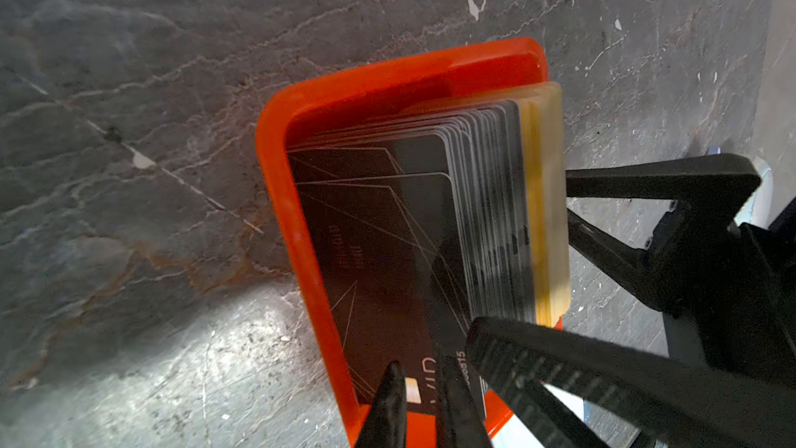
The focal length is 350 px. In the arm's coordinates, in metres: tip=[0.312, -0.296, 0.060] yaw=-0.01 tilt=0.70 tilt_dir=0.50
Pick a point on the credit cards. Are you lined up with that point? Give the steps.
Credit cards: pixel (411, 223)
Where the gripper would land if lowered straight down: (368, 334)
Offset right in the image ≈ 0.006 m
Offset up in the image ≈ 0.039 m
Image right, in the arm's axes = (cos(yaw), sin(yaw)) = (cos(-0.01), sin(-0.01)) = (1.000, -0.010)
Image up, in the arm's axes = (-sin(yaw), cos(yaw)) = (0.010, 1.000)
Move = offset right × image right + offset up × image up = 0.006 × (1.000, -0.010) + 0.039 × (0.010, 1.000) = (0.006, 0.039) m
Target = tip + move = (0.312, -0.296) + (0.006, 0.039) = (0.318, -0.257) m
Distance to move = √(0.006² + 0.039²) = 0.039 m
Lined up (within 0.02 m)? 0.039 ≥ 0.02, so no
